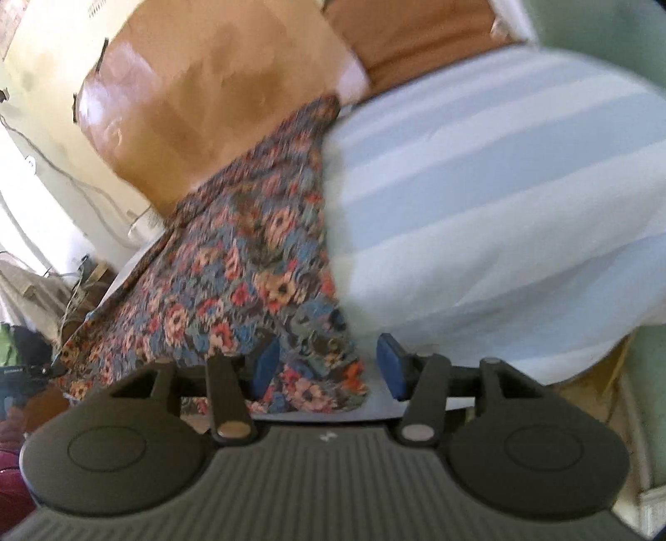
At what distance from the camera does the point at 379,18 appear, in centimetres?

41.8 cm

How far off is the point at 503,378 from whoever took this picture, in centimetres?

7.8 cm

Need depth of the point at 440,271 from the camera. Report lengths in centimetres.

14.8 cm

